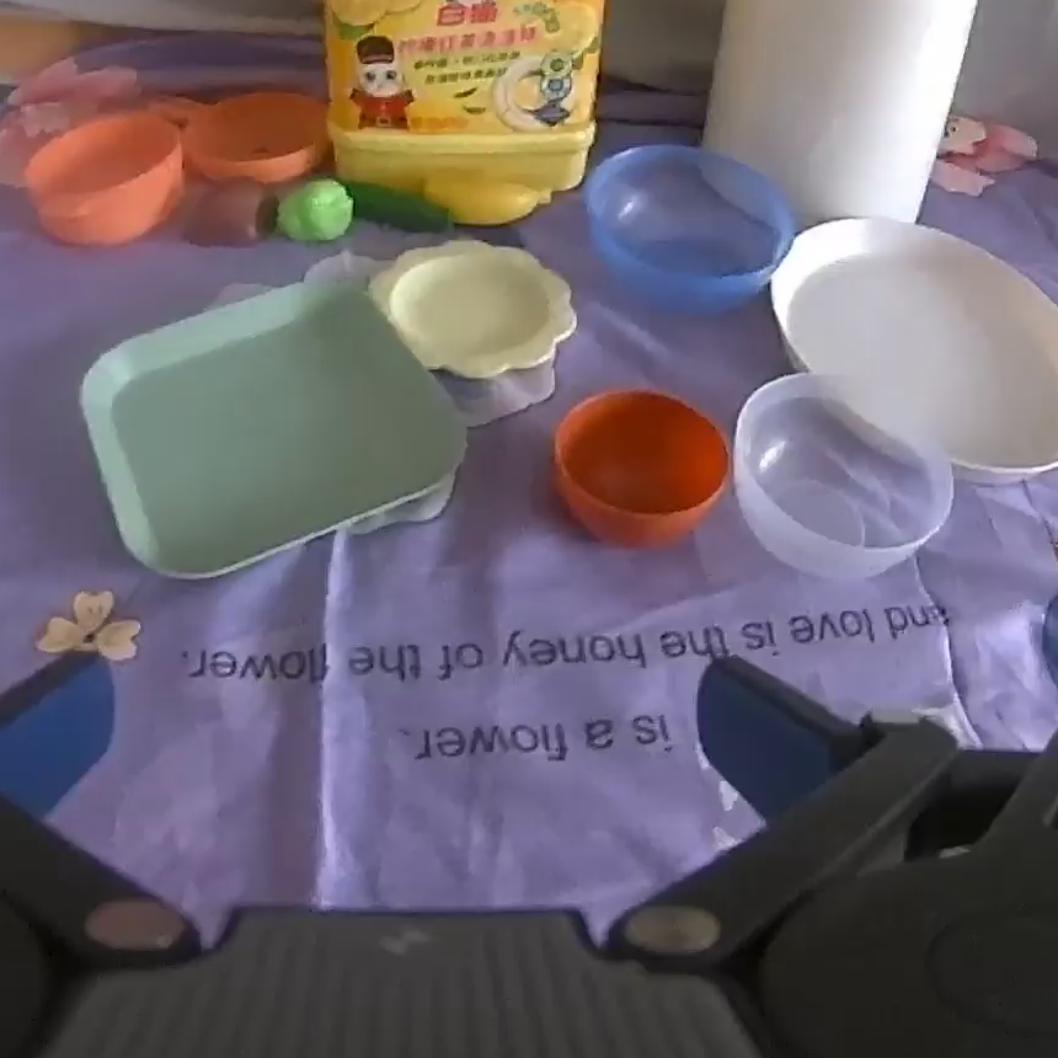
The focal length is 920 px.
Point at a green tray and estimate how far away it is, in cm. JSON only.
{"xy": [258, 423], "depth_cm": 39.2}
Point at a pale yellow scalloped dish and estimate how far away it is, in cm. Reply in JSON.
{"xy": [470, 306], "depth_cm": 44.0}
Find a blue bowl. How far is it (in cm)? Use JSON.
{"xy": [689, 229], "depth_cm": 47.9}
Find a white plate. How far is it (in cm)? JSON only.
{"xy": [977, 363], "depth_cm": 41.0}
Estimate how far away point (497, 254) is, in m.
0.462
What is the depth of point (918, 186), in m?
0.466
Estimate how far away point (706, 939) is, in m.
0.059
